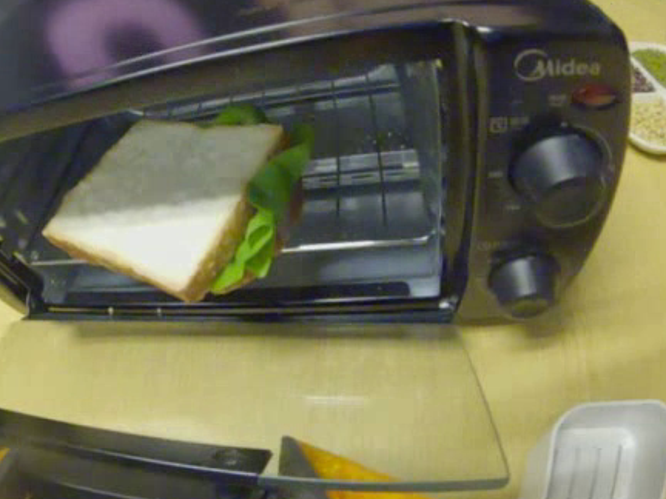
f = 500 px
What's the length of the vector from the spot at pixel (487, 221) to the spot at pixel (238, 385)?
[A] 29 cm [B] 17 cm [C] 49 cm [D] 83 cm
[B] 17 cm
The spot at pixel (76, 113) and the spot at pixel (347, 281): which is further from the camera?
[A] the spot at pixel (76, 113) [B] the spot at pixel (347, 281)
[B] the spot at pixel (347, 281)
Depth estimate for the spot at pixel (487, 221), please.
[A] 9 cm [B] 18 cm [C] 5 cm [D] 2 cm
[B] 18 cm
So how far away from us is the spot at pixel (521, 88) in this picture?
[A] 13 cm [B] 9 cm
[A] 13 cm
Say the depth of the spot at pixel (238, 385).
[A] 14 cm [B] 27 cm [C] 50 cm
[B] 27 cm
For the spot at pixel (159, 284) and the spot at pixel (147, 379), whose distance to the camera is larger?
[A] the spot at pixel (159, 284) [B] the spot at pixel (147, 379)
[B] the spot at pixel (147, 379)
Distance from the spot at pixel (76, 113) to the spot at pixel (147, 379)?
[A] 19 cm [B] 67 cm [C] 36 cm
[A] 19 cm
